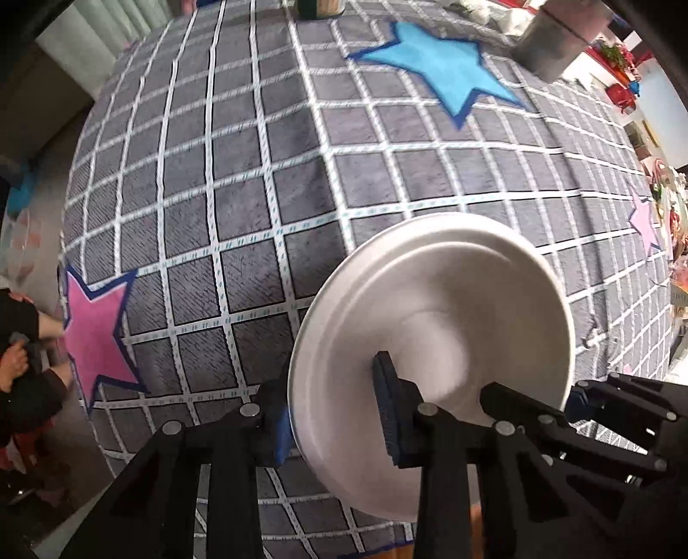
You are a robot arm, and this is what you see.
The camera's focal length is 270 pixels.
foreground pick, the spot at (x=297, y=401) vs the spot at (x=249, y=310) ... The spot at (x=297, y=401)
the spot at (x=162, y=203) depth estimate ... 13.7 centimeters
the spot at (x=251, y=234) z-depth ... 13.9 centimeters
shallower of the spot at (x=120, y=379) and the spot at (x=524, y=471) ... The spot at (x=524, y=471)
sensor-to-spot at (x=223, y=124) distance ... 14.2 centimeters
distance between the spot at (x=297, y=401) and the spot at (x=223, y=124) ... 17.6 centimeters
